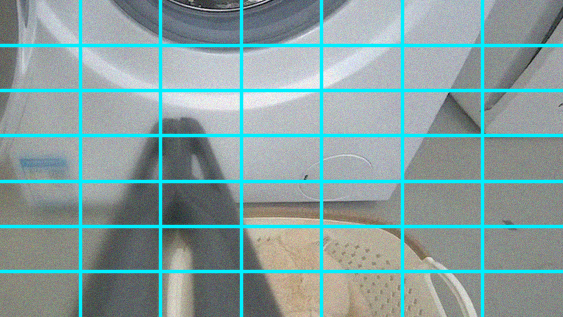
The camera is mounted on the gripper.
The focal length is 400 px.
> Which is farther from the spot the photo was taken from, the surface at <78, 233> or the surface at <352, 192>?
surface at <352, 192>
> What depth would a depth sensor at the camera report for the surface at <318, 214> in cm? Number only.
53.9
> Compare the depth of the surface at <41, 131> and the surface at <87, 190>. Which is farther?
surface at <87, 190>
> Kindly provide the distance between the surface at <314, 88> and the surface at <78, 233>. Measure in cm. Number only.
43.1
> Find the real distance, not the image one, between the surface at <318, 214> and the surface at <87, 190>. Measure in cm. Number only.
34.8
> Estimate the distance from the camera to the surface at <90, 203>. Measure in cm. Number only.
60.7
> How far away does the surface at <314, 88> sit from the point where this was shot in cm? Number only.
53.2
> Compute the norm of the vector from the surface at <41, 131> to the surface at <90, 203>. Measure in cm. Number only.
16.5
